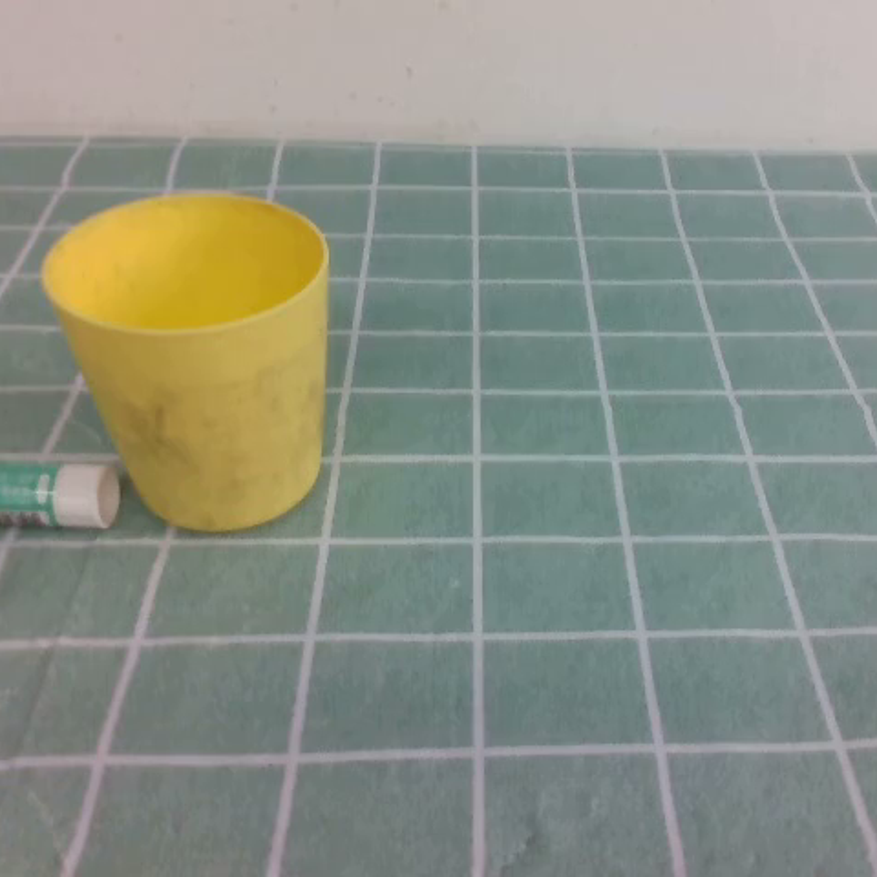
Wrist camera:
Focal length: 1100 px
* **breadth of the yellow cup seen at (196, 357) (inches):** 2.8
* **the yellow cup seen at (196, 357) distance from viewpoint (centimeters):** 30.2
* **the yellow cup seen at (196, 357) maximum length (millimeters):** 106
